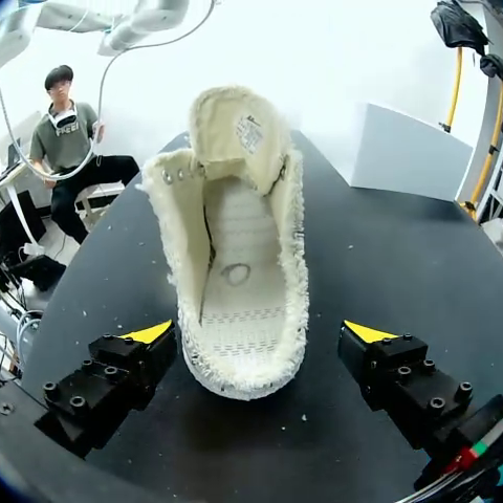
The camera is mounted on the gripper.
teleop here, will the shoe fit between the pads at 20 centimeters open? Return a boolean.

true

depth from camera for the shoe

about 19.2 centimeters

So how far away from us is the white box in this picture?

about 28.0 centimeters

